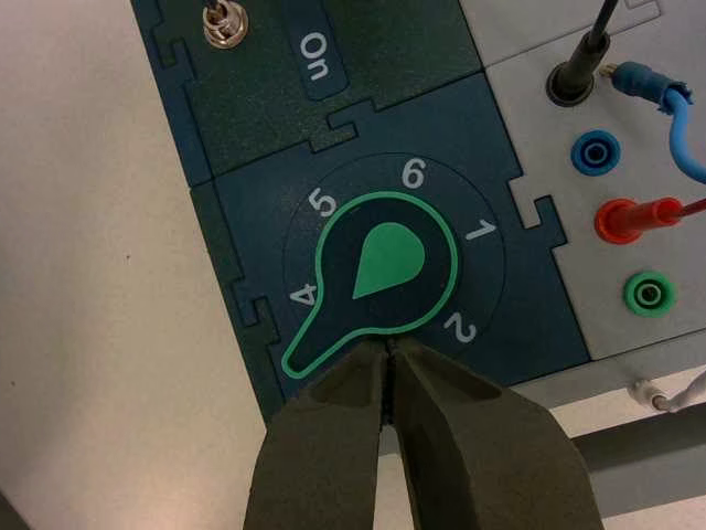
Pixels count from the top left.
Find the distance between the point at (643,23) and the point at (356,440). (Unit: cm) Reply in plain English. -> Around 15.0 cm, point to point.
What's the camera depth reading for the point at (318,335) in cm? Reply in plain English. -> About 15.2 cm.
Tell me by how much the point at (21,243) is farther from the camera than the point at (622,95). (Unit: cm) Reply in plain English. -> Roughly 14.4 cm farther from the camera.
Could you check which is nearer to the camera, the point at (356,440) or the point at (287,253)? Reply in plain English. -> It looks like the point at (356,440) is nearer.
